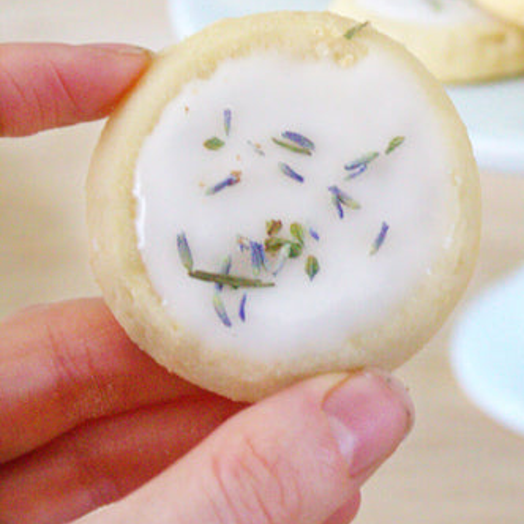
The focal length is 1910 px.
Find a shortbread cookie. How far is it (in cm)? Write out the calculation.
Pixel: (281, 202)
Edges: (98, 278), (464, 130)
Size in pixels = sqrt((464 - 98)^2 + (278 - 130)^2) = 395 px
Physical size ≈ 5.7 cm
Distance = focal length * physical size / size in pixels = 1910 * 5.7 / 395 = 27.6 cm
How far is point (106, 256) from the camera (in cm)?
27.6
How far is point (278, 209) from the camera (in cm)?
27.2
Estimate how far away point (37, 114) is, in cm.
28.7
